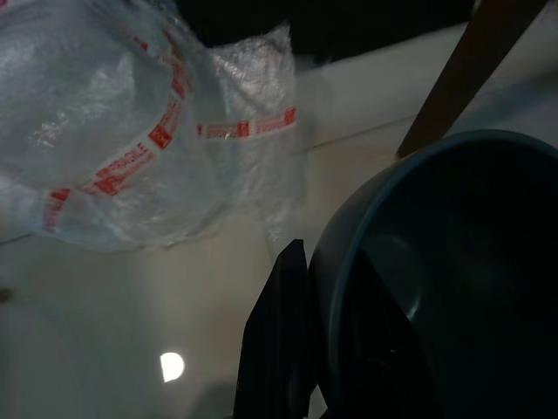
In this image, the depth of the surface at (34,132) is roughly 49.9 cm.
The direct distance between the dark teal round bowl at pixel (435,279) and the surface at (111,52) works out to 52.3 cm.
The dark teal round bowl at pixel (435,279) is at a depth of 15.4 cm.
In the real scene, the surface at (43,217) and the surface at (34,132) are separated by 27.3 cm, point to point.
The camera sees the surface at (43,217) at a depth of 70.7 cm.
